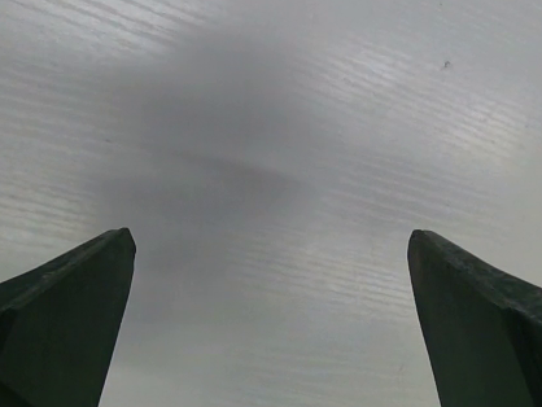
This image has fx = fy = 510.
The photo places the spot at x=22, y=43 at a depth of 0.166 m.
The spot at x=152, y=392 and the spot at x=64, y=165 differ in depth, and the closer of them is the spot at x=64, y=165.
From the lens, the spot at x=379, y=151 is about 0.195 m away.
Relative to the camera, the spot at x=126, y=363 sits at a depth of 0.201 m.
The distance of the spot at x=64, y=165 from the spot at x=152, y=392 is about 0.096 m.
In this image, the depth of the spot at x=429, y=119 is roughly 0.195 m.
The depth at the spot at x=226, y=97 is 0.181 m.
The distance separating the spot at x=226, y=97 and the spot at x=429, y=119 is roughly 0.080 m.
